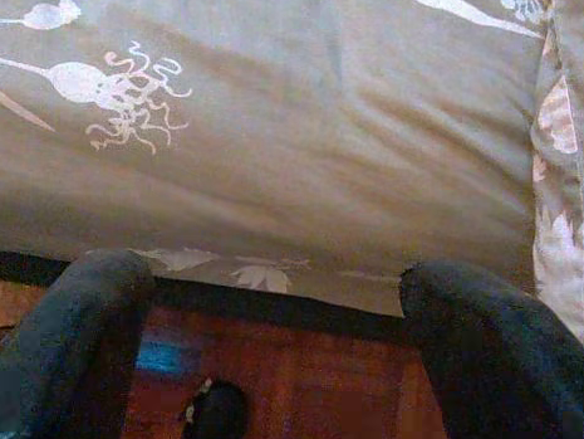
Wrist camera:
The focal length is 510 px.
less depth (the surface at 556,211 vs the surface at 335,9): The surface at 556,211
less depth (the surface at 315,383 vs the surface at 122,169): The surface at 122,169
the surface at 451,57 → the surface at 556,211 length: 10.3 cm
the surface at 243,200 depth estimate: 29.7 cm
camera range to the surface at 451,57: 28.5 cm
the surface at 111,159 depth from viewpoint: 27.1 cm
the surface at 122,169 / the surface at 243,200 distance: 7.1 cm
